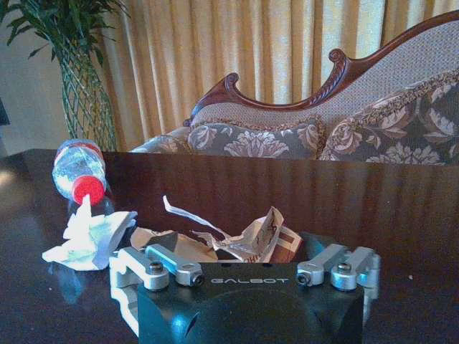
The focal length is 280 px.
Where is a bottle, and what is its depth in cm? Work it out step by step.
Position in the image: (79, 171)
Edges: (52, 172), (104, 172)
Apparent span = 104 - 52 = 52 px
Real span ≈ 5.9 cm
Distance = focal length * real span / apparent span = 280 * 5.9 / 52 = 31.8 cm
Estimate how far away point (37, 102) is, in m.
2.389
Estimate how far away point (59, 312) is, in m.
0.195
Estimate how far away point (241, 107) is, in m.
1.611
